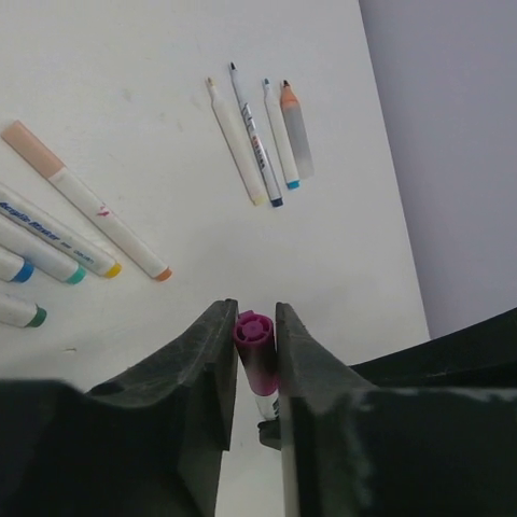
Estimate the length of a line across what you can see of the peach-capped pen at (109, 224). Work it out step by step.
Actual span ≈ 12.2 cm
Opposite edges: (8, 127), (166, 278)
Apparent span = sqrt((166 - 8)^2 + (278 - 127)^2) = 219 px
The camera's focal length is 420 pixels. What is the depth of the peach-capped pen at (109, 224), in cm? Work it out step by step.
Depth = focal length * actual span / apparent span = 420 * 12.2 / 219 = 23.4 cm
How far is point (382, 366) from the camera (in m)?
0.173
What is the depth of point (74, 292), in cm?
23.3
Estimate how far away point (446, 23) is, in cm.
66.0
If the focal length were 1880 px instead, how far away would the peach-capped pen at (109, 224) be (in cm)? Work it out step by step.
Depth = focal length * actual span / apparent span = 1880 * 12.2 / 219 = 104.7 cm
